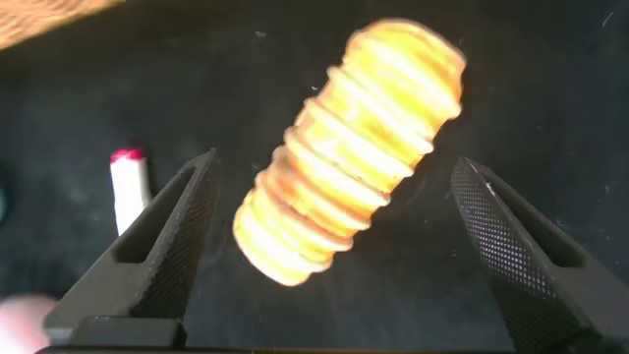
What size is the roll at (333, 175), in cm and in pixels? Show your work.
True span ~ 14.1 cm
Opposite edges: (265, 274), (434, 33)
Apparent span = sqrt((434 - 265)**2 + (274 - 33)**2) = 294 px
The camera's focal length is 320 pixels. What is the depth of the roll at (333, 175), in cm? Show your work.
Depth = focal length * true span / apparent span = 320 * 14.1 / 294 = 15.3 cm
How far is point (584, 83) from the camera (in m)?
0.168
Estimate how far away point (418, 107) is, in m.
0.138
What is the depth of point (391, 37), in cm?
13.8
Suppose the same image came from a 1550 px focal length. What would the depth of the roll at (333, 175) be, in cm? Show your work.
Depth = focal length * true span / apparent span = 1550 * 14.1 / 294 = 74.3 cm
